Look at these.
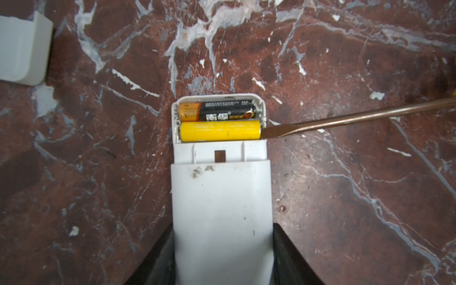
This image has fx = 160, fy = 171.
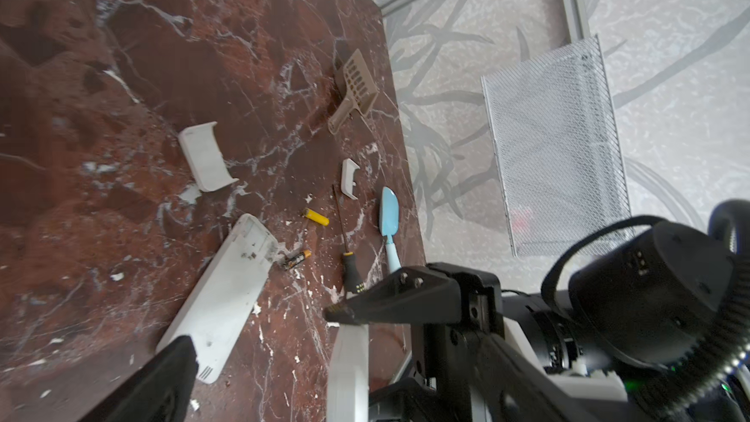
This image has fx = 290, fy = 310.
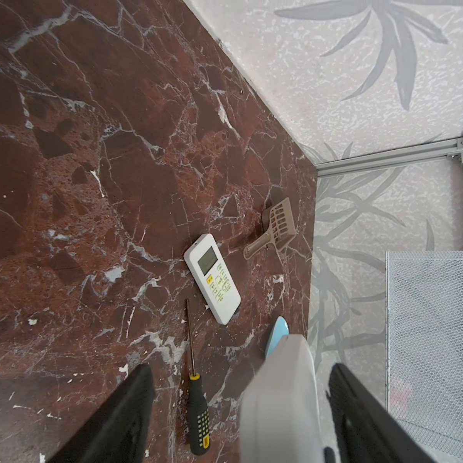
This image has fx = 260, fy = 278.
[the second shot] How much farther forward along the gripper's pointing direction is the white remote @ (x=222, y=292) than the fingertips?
Approx. 12.0 centimetres.

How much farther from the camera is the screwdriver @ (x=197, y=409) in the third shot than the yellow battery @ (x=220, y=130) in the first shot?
27.0 centimetres.

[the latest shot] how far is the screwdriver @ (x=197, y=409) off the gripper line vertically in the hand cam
Down 27.4 centimetres.

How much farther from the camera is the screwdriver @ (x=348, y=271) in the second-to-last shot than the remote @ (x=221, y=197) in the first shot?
33.0 centimetres.

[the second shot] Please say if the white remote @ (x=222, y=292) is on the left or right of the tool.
Left.

